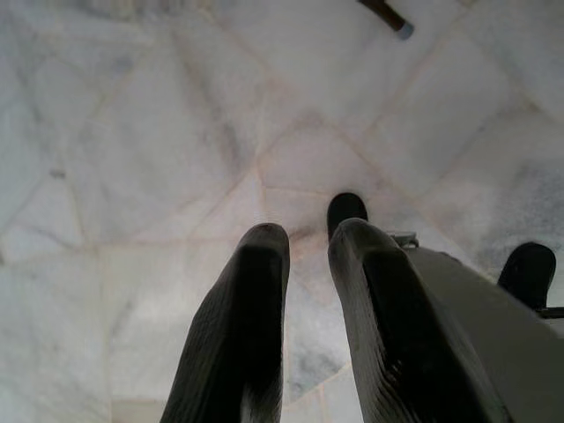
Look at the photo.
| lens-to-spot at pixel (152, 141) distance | 69.9 centimetres |
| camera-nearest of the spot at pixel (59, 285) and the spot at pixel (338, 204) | the spot at pixel (338, 204) |
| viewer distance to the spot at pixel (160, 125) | 69.5 centimetres |
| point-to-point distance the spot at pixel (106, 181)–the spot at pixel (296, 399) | 56.9 centimetres |
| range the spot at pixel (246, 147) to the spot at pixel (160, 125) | 17.8 centimetres |
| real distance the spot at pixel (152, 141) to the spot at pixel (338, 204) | 38.1 centimetres |
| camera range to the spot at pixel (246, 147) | 67.1 centimetres |
